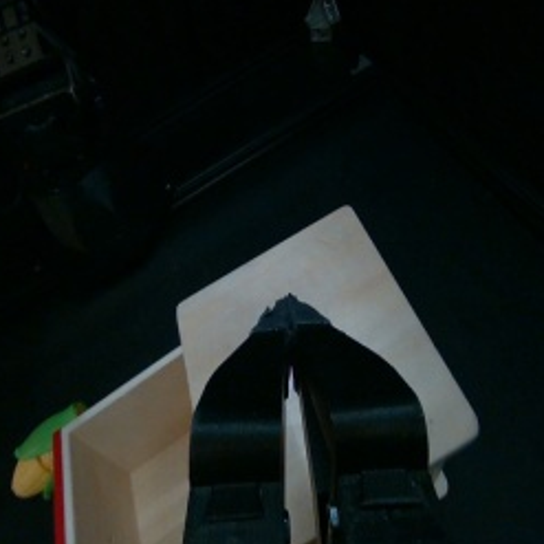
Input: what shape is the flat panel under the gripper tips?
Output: Roughly square with rounded corners
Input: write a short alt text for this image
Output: A black robot gripper over a light wooden box and its flat panel on a dark surface, with a toy corn at the left.
Input: what is distance of the surface at (512, 397) to the camera
Output: 28.4 centimetres
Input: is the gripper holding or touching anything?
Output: Its closed tips are over the flat wooden panel and may be touching it, but no object is clearly held between them.
